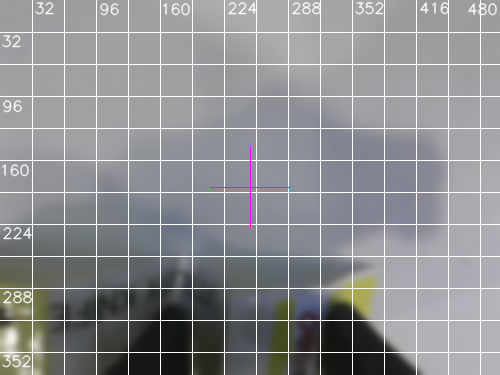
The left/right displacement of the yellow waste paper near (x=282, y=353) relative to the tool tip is 0.006 metres to the right.
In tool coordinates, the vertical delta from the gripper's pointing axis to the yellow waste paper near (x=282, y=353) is 0.002 metres down.
